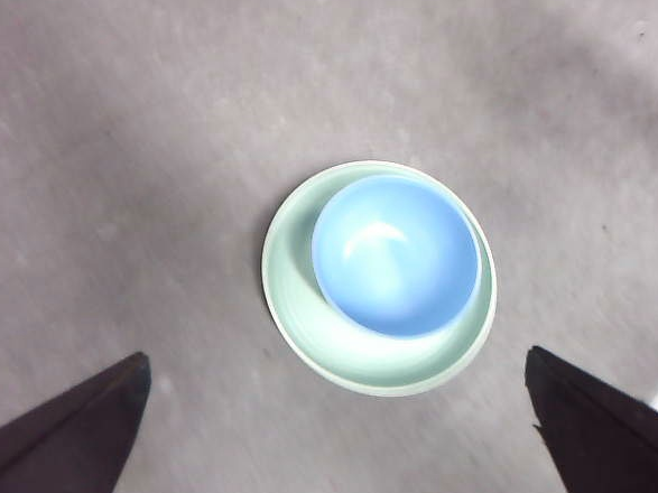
Distance of the blue bowl located at column 396, row 253 from the lens in metres? No need to be exact.
roughly 0.46 meters

Please give distance of the blue bowl located at column 396, row 253 from point column 515, row 380. (in metres) No need to be exact.
roughly 0.15 meters

how far is it point column 118, row 273 to point column 322, row 398
(in metres) No need to be exact.
roughly 0.20 meters

How far away from the viewer does point column 244, row 168 sit in metres? No need to be exact.
roughly 0.47 meters

Measure how far point column 559, row 436 and point column 244, row 168 are from each other. (in metres) No need to be exact.
roughly 0.41 meters

